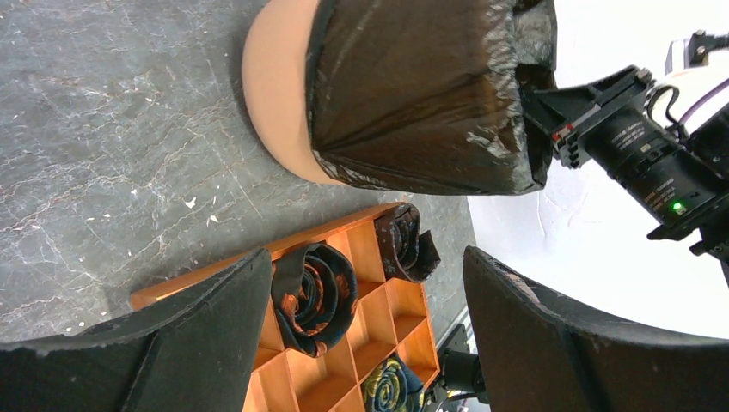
Which is closer: the spot at pixel (627,181), the spot at pixel (637,343)? Answer in a sentence.
Answer: The closer one is the spot at pixel (637,343).
distance from the spot at pixel (565,276) to the spot at pixel (627,181)? [centimeters] Tell me briefly.
Answer: About 53 cm, straight-line.
Tell me how far into the scene the spot at pixel (445,93) sits, measured from the camera. [centimeters] Tell me briefly.
Answer: Close to 24 cm.
